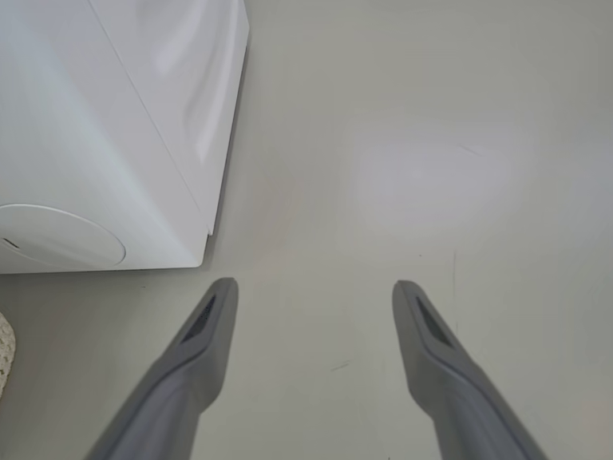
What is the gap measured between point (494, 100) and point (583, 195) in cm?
15.3

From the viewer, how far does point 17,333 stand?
0.36m

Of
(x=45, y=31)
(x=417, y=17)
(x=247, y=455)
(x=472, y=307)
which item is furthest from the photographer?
(x=417, y=17)

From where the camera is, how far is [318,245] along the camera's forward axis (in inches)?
14.97

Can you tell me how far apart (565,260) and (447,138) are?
173mm

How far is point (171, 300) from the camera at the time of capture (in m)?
0.36

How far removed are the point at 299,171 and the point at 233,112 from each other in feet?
0.39

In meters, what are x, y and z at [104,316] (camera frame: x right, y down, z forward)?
(-0.187, 0.080, 0.364)

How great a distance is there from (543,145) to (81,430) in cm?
50.6

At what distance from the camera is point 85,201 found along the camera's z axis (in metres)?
0.27

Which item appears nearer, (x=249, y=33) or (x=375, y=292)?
(x=375, y=292)

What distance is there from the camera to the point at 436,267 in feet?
1.16

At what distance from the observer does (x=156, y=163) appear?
0.897 ft

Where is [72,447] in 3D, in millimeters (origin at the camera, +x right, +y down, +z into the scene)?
(-183, 170, 303)

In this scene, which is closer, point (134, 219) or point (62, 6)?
point (62, 6)

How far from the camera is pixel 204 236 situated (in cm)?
36.1

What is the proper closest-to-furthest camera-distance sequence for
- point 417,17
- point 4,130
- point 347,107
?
point 4,130 < point 347,107 < point 417,17

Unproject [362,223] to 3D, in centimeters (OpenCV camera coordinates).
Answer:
(5.5, -0.7, 38.8)

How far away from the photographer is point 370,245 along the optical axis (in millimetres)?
373

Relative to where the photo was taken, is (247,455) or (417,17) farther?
(417,17)

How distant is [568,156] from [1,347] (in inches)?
22.18

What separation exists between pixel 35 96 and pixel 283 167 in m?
0.27

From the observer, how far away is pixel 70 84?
0.19 meters
